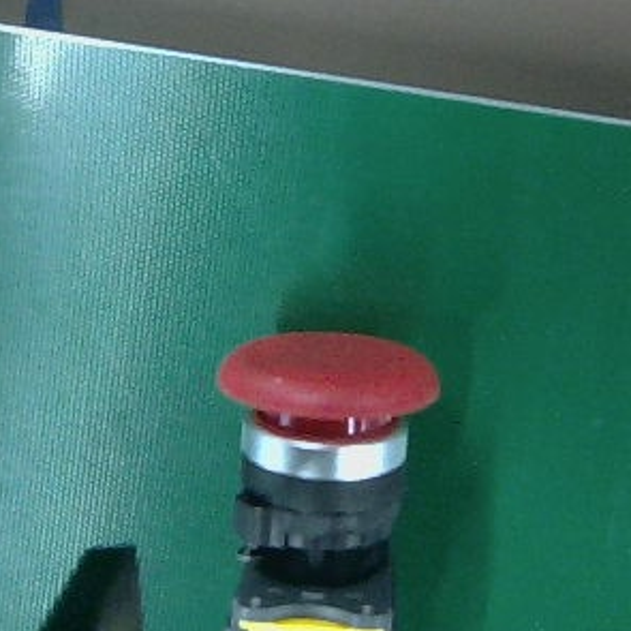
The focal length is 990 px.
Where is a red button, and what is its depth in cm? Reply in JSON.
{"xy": [311, 375], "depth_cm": 17.7}
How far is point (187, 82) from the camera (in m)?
0.19
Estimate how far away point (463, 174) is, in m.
0.19
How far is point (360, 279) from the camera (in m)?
0.20
